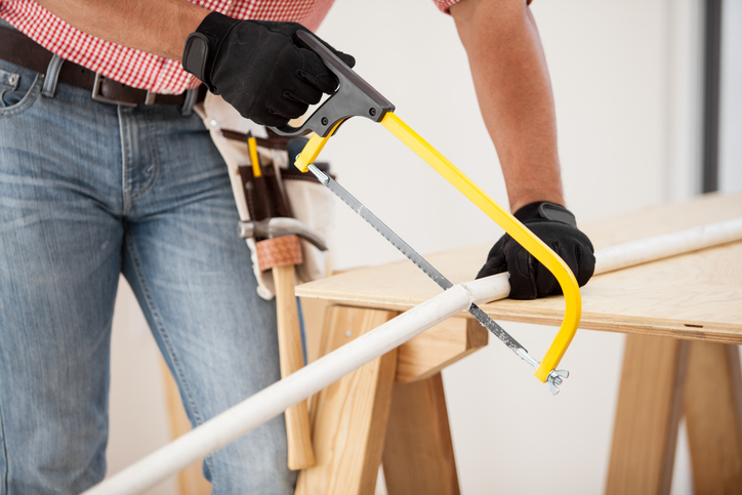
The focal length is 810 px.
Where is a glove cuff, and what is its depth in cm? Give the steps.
Pixel: (206, 46)
Endpoints: (195, 75), (219, 13)
Size in pixels = √((219 - 195)² + (75 - 13)²) = 66 px
Actual size ≈ 7.0 cm
Distance = focal length × actual size / size in pixels = 810 × 7.0 / 66 = 85.9 cm
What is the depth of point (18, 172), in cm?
96.6
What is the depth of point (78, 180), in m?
1.001
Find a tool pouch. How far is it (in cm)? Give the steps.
Pixel: (274, 187)
Endpoints: (212, 94), (321, 277)
Size in pixels = √((321 - 212)² + (277 - 94)²) = 213 px
Actual size ≈ 30.1 cm
Distance = focal length × actual size / size in pixels = 810 × 30.1 / 213 = 114.5 cm
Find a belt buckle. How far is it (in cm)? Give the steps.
Pixel: (105, 98)
Endpoints: (93, 86), (135, 106)
Size in pixels = √((135 - 93)² + (106 - 86)²) = 47 px
Actual size ≈ 5.7 cm
Distance = focal length × actual size / size in pixels = 810 × 5.7 / 47 = 98.2 cm
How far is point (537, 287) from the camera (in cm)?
87.1
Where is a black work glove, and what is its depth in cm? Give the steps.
Pixel: (258, 68)
Endpoints: (187, 41), (330, 92)
Size in pixels = √((330 - 187)² + (92 - 41)²) = 152 px
Actual size ≈ 15.9 cm
Distance = focal length × actual size / size in pixels = 810 × 15.9 / 152 = 84.7 cm
